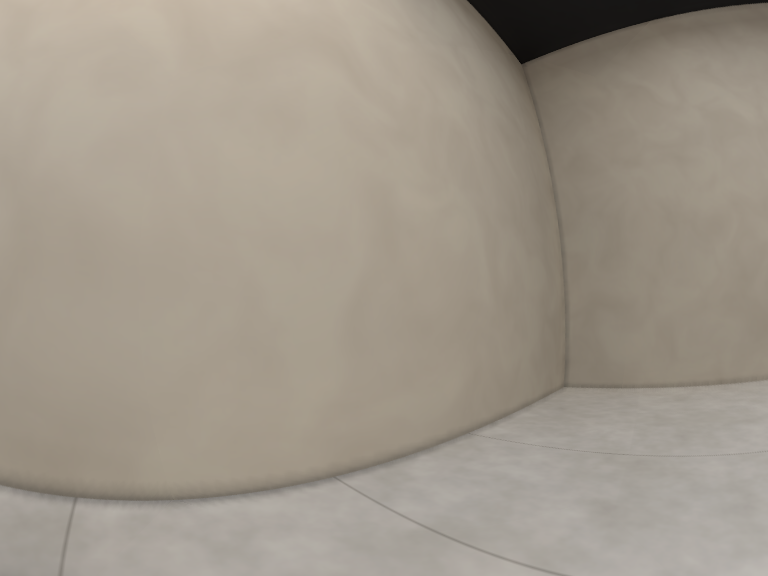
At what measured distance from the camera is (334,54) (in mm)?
796

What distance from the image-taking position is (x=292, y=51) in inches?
27.18

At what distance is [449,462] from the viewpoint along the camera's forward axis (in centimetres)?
78.3

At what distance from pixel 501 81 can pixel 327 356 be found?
2274mm

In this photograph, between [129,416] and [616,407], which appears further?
[616,407]

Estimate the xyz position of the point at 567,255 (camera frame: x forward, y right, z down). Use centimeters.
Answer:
(212.5, 142.1, -25.2)

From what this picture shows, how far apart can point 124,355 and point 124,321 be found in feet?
0.197

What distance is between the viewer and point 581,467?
629 mm

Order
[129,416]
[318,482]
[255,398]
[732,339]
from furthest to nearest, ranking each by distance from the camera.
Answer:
1. [732,339]
2. [318,482]
3. [255,398]
4. [129,416]

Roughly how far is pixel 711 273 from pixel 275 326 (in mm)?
2491

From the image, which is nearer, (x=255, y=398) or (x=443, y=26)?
(x=255, y=398)

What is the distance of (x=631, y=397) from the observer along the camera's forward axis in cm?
134.4

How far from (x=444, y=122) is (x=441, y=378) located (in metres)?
1.012

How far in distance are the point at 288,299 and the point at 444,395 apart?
0.622 m

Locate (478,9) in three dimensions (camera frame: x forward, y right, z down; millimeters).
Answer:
(1931, 852, -2511)

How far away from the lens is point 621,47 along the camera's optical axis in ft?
5.474

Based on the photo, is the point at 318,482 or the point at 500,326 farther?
the point at 500,326

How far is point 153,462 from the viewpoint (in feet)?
1.330

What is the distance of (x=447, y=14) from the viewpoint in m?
1.464

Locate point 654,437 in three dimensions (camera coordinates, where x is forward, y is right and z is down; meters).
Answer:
(0.696, 0.926, 0.512)

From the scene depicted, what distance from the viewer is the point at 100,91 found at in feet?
1.173

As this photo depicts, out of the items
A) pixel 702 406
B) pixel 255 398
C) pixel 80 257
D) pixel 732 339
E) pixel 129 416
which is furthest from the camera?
pixel 732 339

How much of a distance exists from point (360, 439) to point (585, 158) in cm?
259.3
